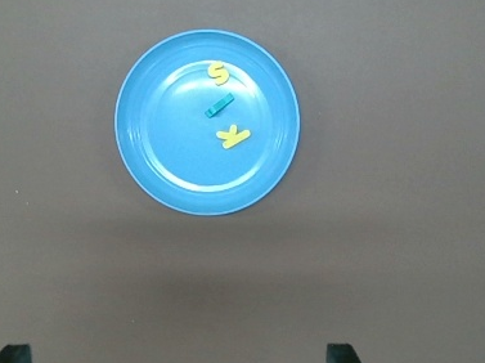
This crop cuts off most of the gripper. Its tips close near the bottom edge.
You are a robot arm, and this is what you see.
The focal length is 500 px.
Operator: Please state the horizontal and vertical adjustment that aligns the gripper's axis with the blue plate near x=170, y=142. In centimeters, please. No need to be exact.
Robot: Go 4 centimeters left and 5 centimeters up.
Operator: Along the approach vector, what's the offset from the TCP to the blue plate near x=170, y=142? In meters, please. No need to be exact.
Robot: I'd say 0.39 meters.
